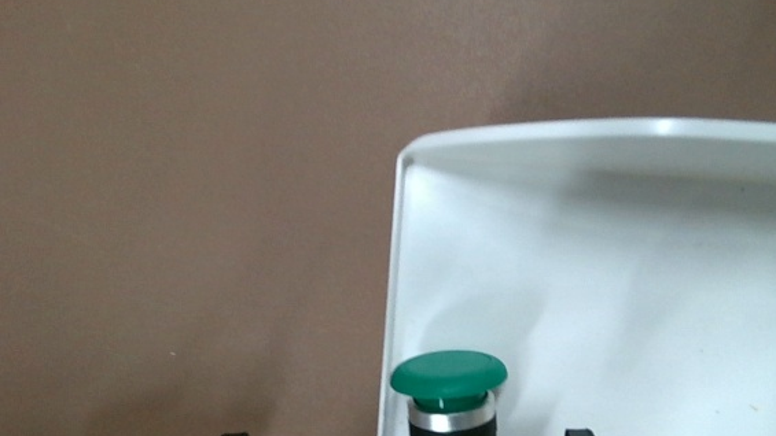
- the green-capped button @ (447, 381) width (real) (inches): 1.4
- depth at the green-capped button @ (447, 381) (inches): 6.3
